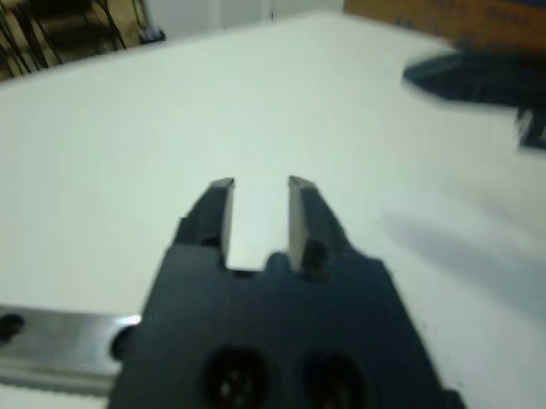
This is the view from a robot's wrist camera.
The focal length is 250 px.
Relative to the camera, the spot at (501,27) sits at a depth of 83.0 cm.
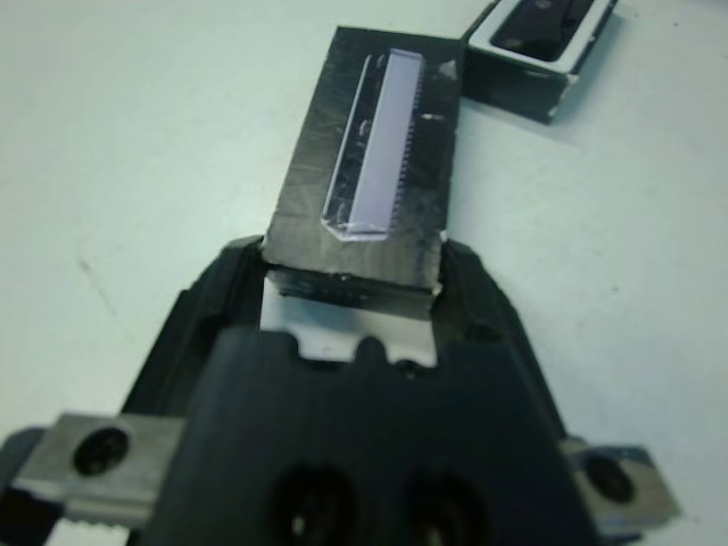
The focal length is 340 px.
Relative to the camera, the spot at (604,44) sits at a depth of 17.3 cm.
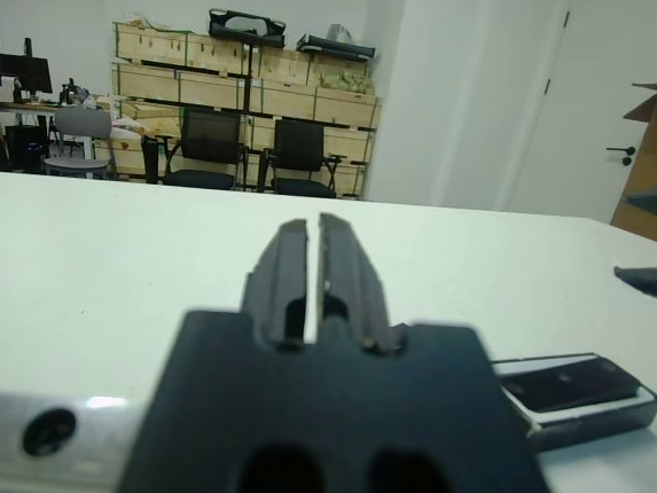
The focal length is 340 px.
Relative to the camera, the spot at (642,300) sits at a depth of 44.2 cm.
